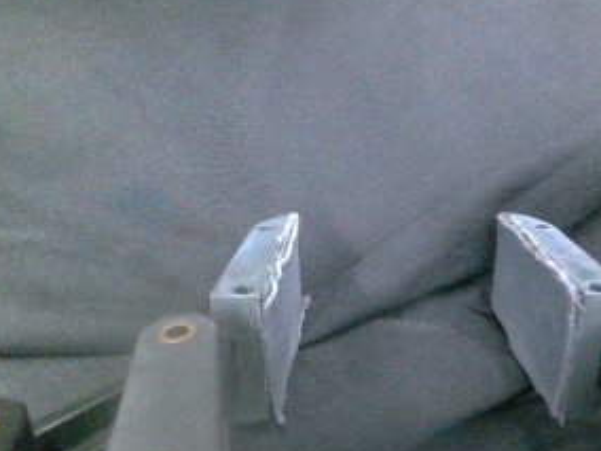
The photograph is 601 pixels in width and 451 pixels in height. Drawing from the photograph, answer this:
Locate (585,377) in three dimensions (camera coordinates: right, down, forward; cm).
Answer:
(4.4, 2.4, 6.7)

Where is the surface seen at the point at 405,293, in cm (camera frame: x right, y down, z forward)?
(2.3, 1.5, 9.9)

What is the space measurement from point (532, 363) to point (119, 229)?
10.4 centimetres

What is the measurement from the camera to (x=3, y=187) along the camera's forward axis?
138 millimetres

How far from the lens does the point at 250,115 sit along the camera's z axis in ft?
0.47

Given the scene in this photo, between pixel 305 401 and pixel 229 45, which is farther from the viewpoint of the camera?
pixel 229 45

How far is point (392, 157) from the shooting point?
0.12 metres

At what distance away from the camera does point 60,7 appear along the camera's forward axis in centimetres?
16.5

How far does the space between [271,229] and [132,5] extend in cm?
11.3

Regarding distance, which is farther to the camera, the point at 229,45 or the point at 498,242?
the point at 229,45

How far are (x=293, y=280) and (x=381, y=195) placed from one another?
0.139 ft

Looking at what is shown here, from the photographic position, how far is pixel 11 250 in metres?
0.12

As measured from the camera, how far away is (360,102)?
0.13m

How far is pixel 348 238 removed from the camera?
0.370ft

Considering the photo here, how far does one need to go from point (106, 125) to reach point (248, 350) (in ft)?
0.33

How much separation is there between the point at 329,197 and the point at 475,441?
6.6 centimetres

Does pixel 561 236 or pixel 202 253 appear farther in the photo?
pixel 202 253

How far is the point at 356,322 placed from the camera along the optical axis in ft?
0.33

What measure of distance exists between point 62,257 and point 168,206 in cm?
2.8

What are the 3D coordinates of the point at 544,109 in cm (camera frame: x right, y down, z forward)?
(6.7, -3.2, 11.8)

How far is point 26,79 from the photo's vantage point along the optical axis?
0.511 feet
